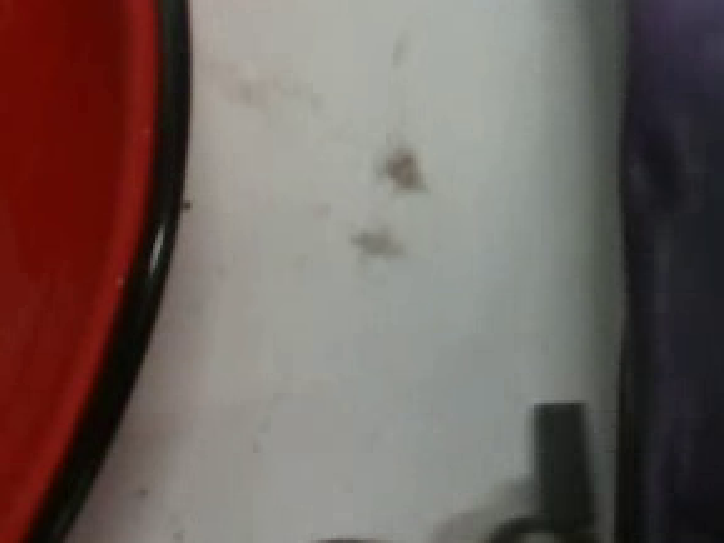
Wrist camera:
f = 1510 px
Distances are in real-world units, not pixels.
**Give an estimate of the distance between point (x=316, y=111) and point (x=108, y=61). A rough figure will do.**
The real-world distance between point (x=316, y=111) and point (x=108, y=61) is approximately 0.03m.

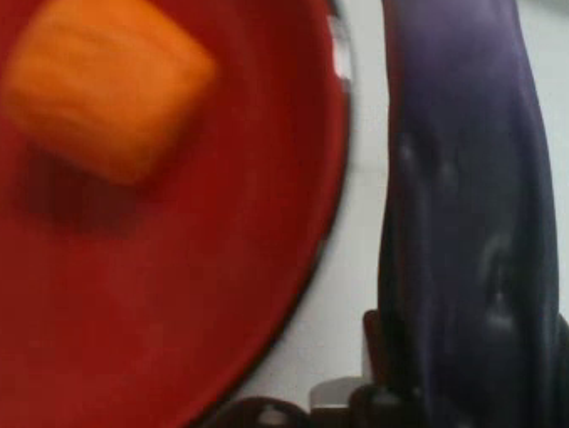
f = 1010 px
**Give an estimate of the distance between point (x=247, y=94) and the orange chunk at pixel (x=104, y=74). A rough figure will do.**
The real-world distance between point (x=247, y=94) and the orange chunk at pixel (x=104, y=74) is approximately 0.05m.

